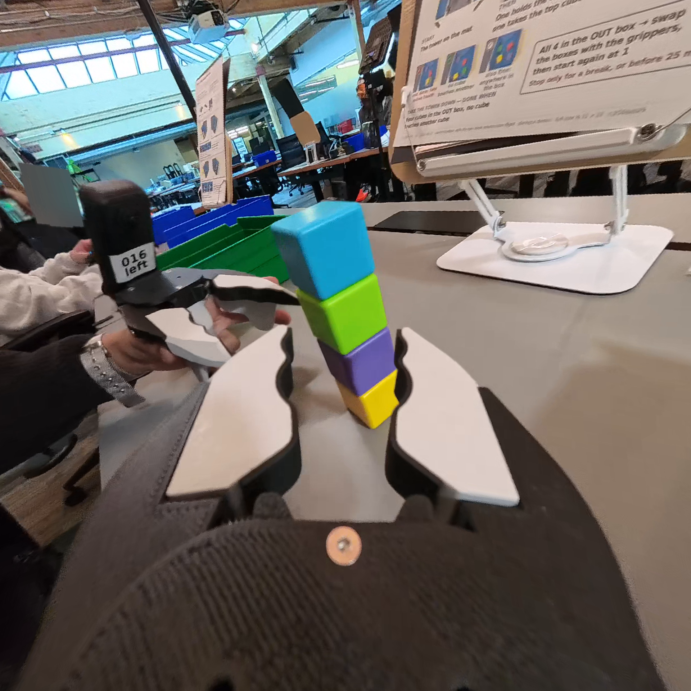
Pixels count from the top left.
How far away does the spot at <571, 177> sit from the point where this was shot, in cm?
Answer:
209.9 centimetres.
Taking depth into account, what's the distance between the spot at <676, 397> and the spot at <571, 177>, in cm?
Answer:
268.0 centimetres.
Find the real distance, not the image one, between the spot at <45, 55> and the spot at <579, 149>. Give it in cm.
Answer:
772.9 centimetres.
Depth comparison between the spot at <332, 449> and the spot at <479, 334>: which is farther?
Answer:
The spot at <479, 334>.
Range to the spot at <602, 88>, in cm?
Answer:
21.2 centimetres.
Could you estimate how far the spot at <45, 55> is from the camera, in cm?
Answer:
446.9 centimetres.
Which one is deeper in the image, the spot at <579, 149> or the spot at <676, 397>?
Answer:
The spot at <579, 149>.
